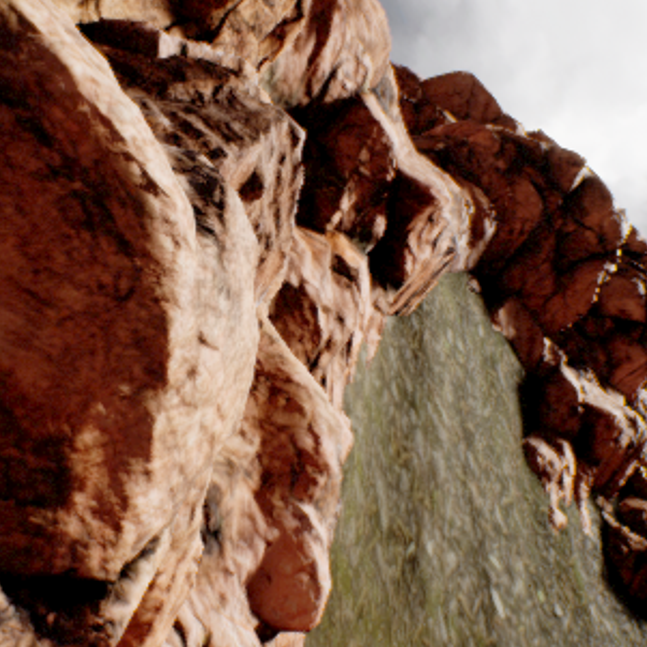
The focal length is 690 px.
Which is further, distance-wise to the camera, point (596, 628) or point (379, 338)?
point (596, 628)

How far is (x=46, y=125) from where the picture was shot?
4.38 metres

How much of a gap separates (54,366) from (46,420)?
0.35 meters

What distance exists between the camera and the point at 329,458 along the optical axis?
59.4ft

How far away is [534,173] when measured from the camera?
51.6 metres

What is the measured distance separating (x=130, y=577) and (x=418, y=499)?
27936 mm

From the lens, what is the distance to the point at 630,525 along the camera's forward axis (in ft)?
187

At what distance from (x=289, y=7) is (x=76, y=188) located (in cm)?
1562

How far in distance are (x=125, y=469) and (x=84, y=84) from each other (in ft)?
8.79

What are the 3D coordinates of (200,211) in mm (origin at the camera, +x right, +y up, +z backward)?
(-1006, 913, -5453)

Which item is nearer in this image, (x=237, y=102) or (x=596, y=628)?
(x=237, y=102)

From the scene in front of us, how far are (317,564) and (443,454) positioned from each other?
19.7 m

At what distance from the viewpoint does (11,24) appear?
4.24m

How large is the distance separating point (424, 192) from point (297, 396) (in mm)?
13189

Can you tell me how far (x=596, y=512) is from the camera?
53990mm

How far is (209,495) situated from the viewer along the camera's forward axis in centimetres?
1492

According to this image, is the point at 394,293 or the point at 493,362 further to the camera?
the point at 493,362

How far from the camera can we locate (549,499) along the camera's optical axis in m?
48.1

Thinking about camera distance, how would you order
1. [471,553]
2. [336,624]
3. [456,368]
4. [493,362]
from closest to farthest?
[336,624]
[471,553]
[456,368]
[493,362]

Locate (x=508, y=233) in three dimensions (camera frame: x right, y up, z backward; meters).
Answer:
(12.20, 6.25, -48.73)

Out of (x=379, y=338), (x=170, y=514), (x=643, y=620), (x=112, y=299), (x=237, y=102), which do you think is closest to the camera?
(x=112, y=299)

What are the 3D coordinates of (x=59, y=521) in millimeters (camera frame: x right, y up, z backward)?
(-1735, -1288, -4352)

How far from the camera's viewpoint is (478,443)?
1600 inches
